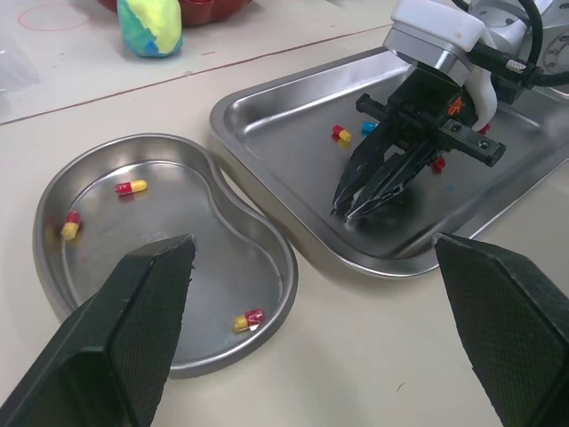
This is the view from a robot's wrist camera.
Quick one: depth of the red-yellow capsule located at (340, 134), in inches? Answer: 11.7 inches.
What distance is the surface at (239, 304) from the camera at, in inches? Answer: 7.4 inches.
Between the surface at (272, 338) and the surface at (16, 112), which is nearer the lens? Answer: The surface at (272, 338).
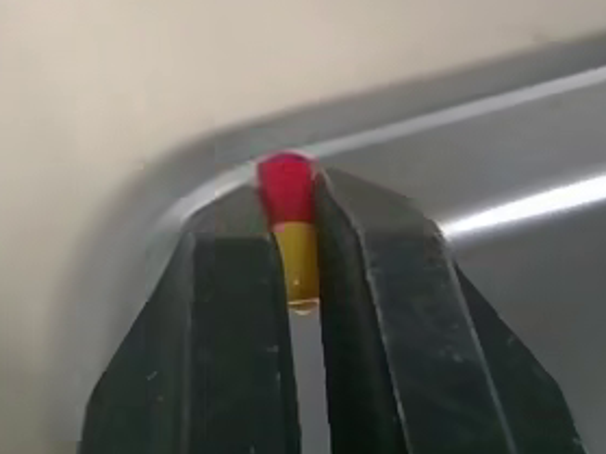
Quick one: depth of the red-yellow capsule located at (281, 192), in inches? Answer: 4.0 inches.
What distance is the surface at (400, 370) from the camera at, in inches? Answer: 2.6 inches.
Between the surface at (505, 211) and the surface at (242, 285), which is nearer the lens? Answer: The surface at (242, 285).
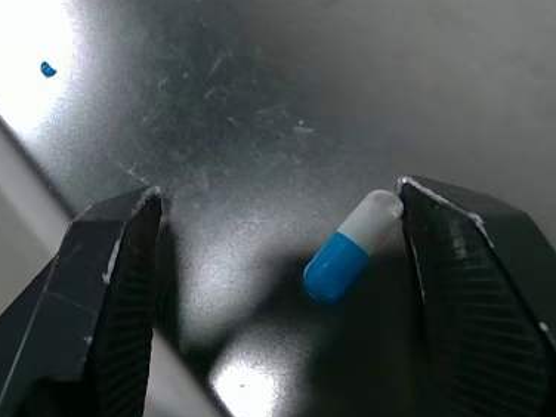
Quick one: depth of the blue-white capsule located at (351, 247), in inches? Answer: 4.0 inches.
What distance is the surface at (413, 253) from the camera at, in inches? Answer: 4.1 inches.
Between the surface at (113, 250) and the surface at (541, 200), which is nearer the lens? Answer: The surface at (113, 250).
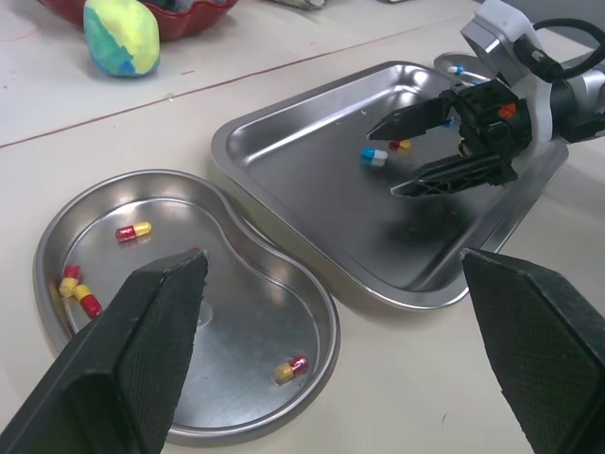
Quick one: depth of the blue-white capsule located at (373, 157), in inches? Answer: 12.7 inches.
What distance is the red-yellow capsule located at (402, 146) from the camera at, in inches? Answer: 13.6 inches.
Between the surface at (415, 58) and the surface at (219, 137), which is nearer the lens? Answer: The surface at (219, 137).
